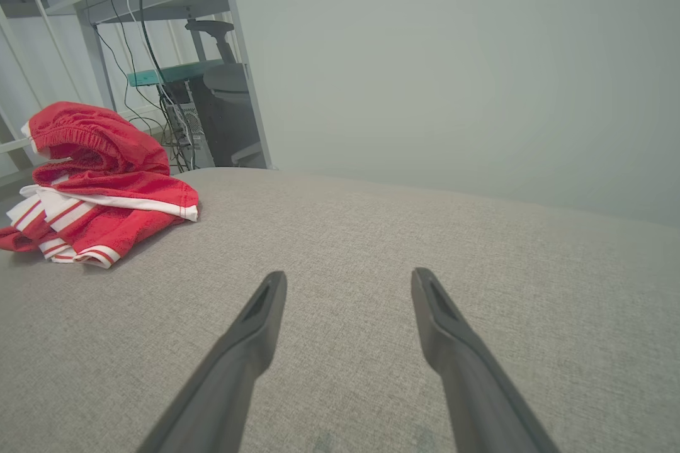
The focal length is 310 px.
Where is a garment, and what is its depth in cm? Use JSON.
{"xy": [92, 189], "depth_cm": 33.0}
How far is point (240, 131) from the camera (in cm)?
126.9
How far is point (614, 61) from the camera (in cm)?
42.9
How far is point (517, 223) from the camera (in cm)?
29.8
